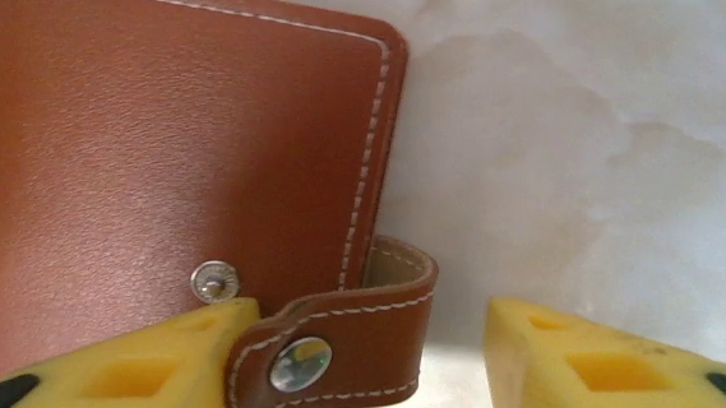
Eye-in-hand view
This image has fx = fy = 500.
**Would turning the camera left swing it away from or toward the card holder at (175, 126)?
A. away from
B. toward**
B

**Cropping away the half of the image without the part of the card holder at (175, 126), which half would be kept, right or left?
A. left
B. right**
A

